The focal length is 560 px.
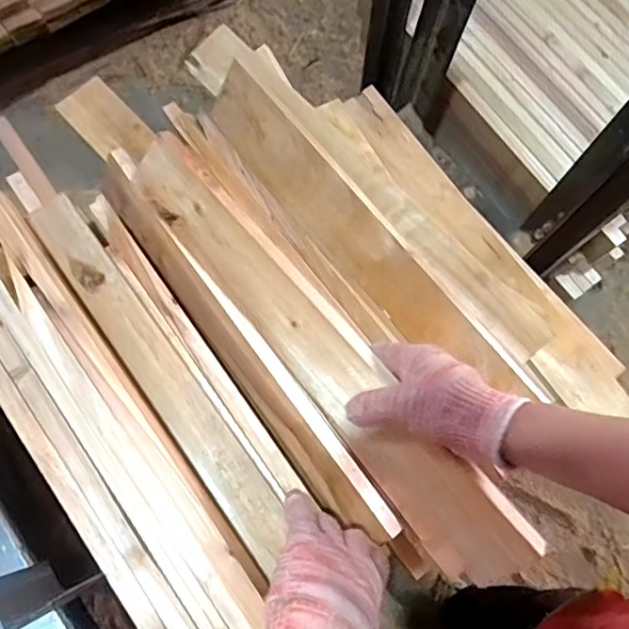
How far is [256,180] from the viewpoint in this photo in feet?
2.070

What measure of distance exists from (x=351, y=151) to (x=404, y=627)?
0.984 metres

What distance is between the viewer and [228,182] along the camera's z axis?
0.634 metres

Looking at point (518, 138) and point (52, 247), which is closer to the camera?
point (52, 247)

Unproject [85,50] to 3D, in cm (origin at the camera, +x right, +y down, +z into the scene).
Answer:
(-60.7, -69.9, 148.5)

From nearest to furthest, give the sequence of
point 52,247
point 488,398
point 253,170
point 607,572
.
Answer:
point 488,398 → point 52,247 → point 253,170 → point 607,572

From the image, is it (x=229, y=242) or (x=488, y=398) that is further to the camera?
(x=229, y=242)

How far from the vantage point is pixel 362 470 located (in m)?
0.566

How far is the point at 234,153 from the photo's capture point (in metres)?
0.636

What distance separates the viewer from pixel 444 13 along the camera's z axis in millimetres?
654

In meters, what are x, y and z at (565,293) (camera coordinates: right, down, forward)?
(0.394, -0.033, 0.881)

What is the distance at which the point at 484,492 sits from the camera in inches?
18.07

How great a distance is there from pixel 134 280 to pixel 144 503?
23.7 cm

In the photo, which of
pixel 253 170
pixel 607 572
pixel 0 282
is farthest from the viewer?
pixel 607 572

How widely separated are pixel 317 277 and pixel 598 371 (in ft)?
1.240

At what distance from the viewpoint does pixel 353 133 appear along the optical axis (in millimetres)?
706

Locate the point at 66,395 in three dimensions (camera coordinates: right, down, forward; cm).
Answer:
(-21.9, 7.1, 49.6)

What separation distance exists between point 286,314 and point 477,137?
49.3 cm

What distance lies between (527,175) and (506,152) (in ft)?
0.151

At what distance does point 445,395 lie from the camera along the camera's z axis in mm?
433

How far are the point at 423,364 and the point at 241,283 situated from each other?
0.621 feet

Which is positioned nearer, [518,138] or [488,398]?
[488,398]

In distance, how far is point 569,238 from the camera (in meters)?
0.709
